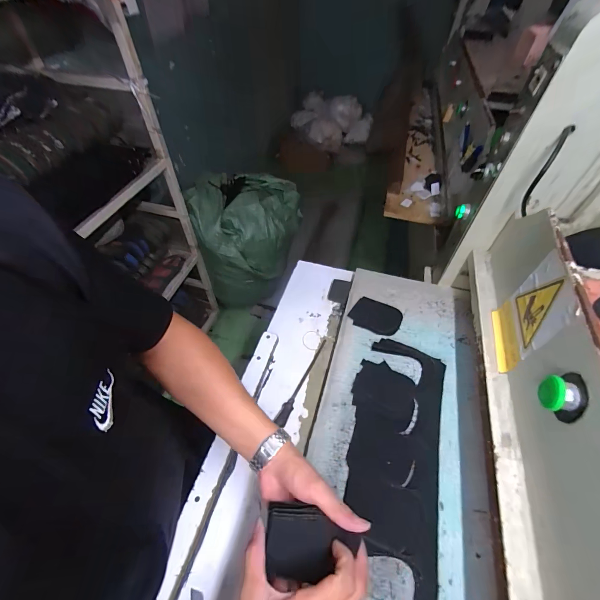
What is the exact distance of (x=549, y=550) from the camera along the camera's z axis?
0.372m

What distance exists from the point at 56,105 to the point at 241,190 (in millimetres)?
713

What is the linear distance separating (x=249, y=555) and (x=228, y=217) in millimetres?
1256

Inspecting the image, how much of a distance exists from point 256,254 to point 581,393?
4.030 feet

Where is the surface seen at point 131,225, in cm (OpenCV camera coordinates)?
(-77.2, -34.0, 134.3)

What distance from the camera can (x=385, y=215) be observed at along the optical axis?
105.8 cm

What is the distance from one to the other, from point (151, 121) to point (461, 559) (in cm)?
135.1

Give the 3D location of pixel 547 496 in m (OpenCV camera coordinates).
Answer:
(0.329, 0.261, 0.396)

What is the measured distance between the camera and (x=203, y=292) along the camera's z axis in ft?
5.733

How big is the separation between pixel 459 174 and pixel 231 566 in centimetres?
111.7

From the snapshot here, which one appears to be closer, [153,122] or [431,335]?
[431,335]

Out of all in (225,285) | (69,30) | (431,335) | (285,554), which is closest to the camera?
(285,554)

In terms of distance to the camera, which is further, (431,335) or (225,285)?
(225,285)

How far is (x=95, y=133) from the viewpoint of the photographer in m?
0.916

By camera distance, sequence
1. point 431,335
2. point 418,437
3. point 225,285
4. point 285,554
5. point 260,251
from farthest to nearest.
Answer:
point 225,285
point 260,251
point 431,335
point 418,437
point 285,554

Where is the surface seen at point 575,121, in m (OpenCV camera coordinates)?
(0.428, -0.278, 0.464)

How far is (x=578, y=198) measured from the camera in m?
0.527

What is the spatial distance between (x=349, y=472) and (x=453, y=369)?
297 millimetres

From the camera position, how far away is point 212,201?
137.2cm

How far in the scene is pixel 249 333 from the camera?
2.037 metres

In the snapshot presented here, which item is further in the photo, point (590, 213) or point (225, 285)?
point (225, 285)

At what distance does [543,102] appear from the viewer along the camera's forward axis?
18.20 inches

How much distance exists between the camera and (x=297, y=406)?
576 mm
